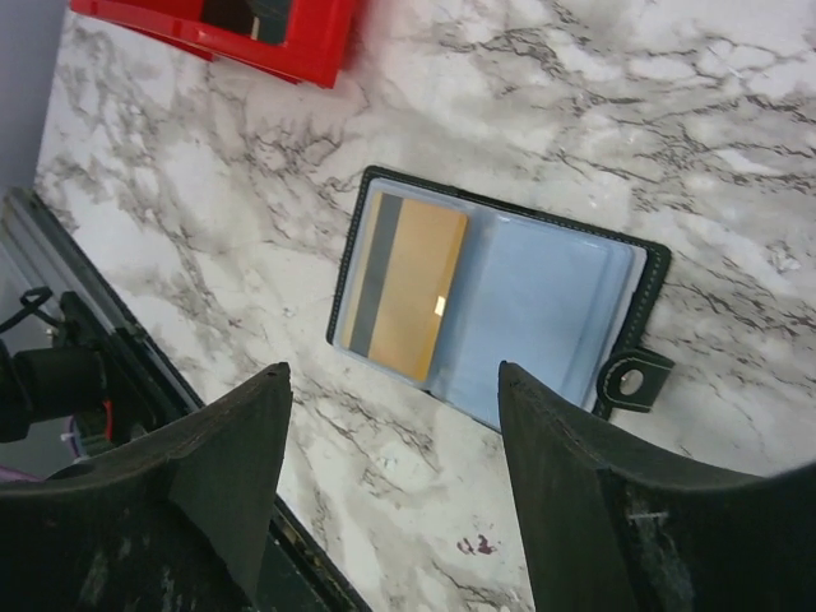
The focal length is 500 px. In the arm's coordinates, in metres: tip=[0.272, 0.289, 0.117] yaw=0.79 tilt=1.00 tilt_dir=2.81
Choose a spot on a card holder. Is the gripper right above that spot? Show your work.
Card holder: at (460, 283)
Going straight down, the gripper lands at: (515, 349)
Error right in the picture ≈ -0.027 m
Error up in the picture ≈ 0.031 m
Picture right, in the arm's axes = (cos(yaw), sin(yaw)) = (cos(0.79), sin(0.79)) = (0.704, 0.710)
Picture up, in the arm's axes = (-sin(yaw), cos(yaw)) = (-0.710, 0.704)
Move = error right × picture right + error up × picture up = -0.027 × (0.704, 0.710) + 0.031 × (-0.710, 0.704) = (-0.041, 0.003) m
Target = tip + move = (0.272, 0.289) + (-0.041, 0.003) = (0.231, 0.292) m
Distance to move = √((-0.041)² + 0.003²) = 0.041 m
Lined up (within 0.02 m)? 0.041 ≥ 0.02, so no
